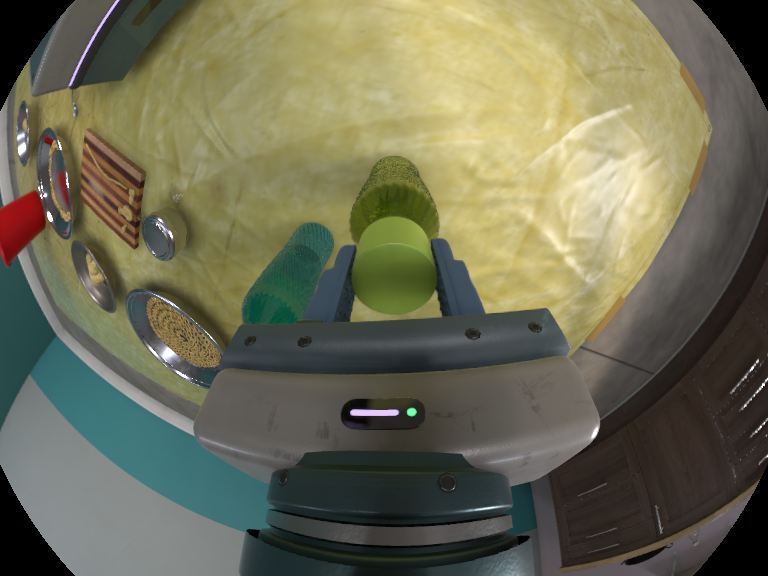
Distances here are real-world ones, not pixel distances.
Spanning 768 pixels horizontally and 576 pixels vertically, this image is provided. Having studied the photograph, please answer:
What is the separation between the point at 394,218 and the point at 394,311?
56mm

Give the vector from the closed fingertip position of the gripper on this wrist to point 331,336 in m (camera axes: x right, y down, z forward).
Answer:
(-0.023, 0.036, -0.087)

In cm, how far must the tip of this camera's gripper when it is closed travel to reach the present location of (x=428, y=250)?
3.2

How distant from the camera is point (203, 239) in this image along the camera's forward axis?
1.423 ft

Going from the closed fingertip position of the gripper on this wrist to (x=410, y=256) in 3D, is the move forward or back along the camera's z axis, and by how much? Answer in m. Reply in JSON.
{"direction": "back", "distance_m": 0.036}

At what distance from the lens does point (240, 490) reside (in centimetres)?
102.5

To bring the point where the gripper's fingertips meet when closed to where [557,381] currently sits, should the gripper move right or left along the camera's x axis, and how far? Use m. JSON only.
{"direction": "right", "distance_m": 0.037}

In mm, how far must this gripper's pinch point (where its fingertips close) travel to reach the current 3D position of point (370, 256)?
38

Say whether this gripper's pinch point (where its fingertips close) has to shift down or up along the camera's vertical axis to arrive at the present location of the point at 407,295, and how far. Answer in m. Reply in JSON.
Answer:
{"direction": "down", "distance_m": 0.025}

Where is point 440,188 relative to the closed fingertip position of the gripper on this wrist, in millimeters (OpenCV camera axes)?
(81, -134, 207)

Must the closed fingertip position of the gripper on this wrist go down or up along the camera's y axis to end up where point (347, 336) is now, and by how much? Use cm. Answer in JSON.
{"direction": "down", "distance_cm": 3.6}

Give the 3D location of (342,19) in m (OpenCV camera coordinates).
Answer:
(-0.059, -0.380, 0.212)

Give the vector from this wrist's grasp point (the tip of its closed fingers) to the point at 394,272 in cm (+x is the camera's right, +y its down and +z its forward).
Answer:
(-0.1, 1.3, -3.0)

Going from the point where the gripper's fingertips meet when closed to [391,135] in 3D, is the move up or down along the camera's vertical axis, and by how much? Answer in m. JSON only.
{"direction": "up", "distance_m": 0.201}

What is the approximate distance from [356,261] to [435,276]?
42 mm

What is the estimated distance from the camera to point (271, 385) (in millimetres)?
60

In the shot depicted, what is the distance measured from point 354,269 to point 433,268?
0.041 m

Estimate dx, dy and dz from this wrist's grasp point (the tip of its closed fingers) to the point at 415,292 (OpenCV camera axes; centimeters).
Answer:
(1.1, 2.4, -2.3)

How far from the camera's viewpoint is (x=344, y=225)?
41.4cm

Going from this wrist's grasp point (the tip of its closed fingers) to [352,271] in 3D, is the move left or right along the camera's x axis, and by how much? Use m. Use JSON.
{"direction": "left", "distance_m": 0.023}
